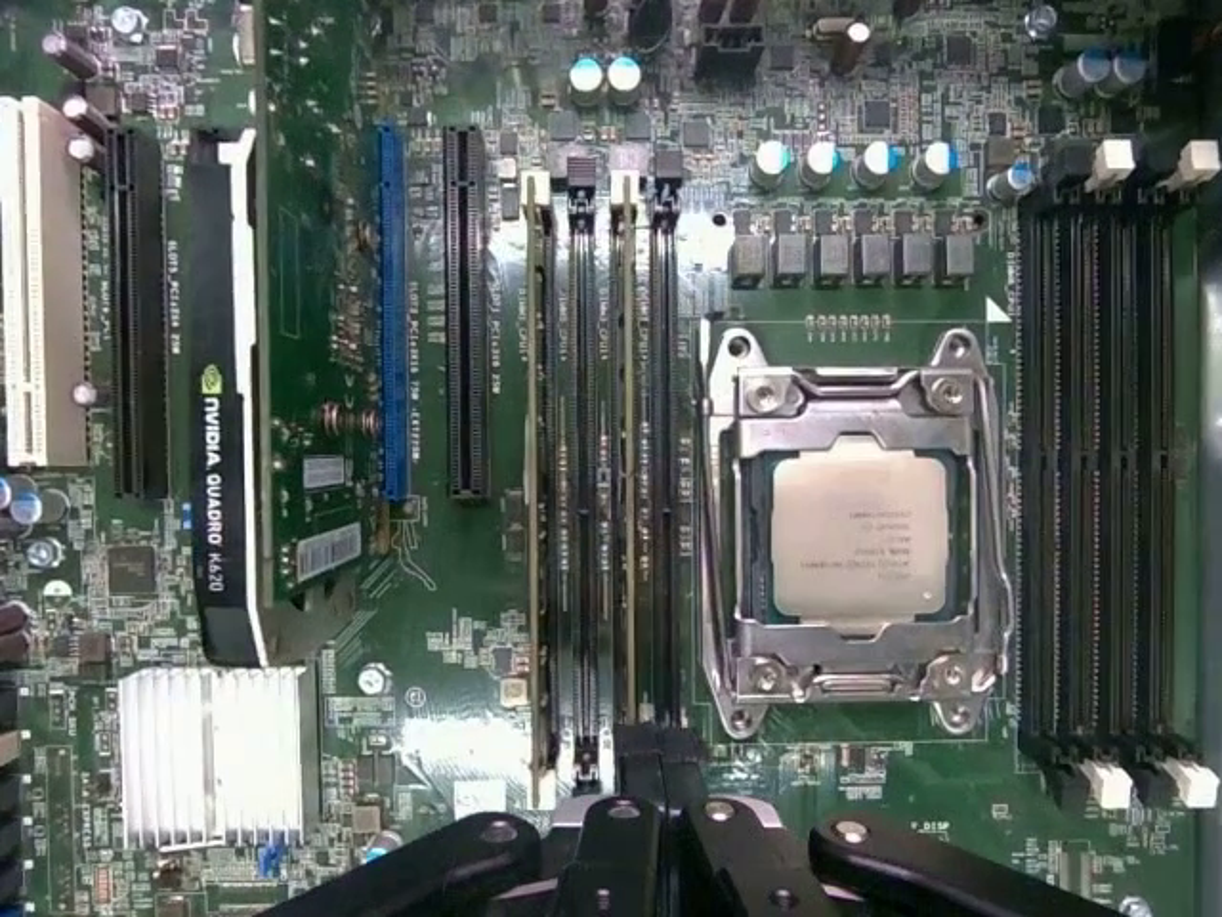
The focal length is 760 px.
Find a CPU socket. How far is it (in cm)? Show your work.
Position in the image: (854, 583)
Edge pixels: (853, 369), (858, 700)
Size in pixels = sqrt((858 - 853)^2 + (700 - 369)^2) = 331 px
Physical size ≈ 8.2 cm
Depth = focal length * physical size / size in pixels = 760 * 8.2 / 331 = 18.8 cm
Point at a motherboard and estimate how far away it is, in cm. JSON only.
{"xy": [510, 381], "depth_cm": 19.0}
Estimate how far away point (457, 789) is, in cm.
19.2
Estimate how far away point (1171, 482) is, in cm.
18.8
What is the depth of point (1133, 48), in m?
0.191
